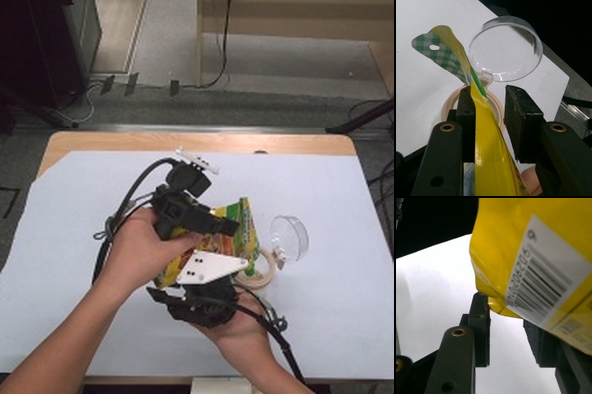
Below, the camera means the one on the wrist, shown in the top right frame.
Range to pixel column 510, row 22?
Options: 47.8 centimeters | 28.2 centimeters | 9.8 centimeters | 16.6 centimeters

16.6 centimeters

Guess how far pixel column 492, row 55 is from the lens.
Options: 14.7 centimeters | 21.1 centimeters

21.1 centimeters

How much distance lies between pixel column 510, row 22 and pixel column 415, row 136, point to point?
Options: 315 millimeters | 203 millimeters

203 millimeters

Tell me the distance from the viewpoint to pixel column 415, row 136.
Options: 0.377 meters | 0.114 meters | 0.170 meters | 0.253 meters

0.253 meters

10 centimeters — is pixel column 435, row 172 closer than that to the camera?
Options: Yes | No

Yes

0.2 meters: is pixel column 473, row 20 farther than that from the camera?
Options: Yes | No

Yes

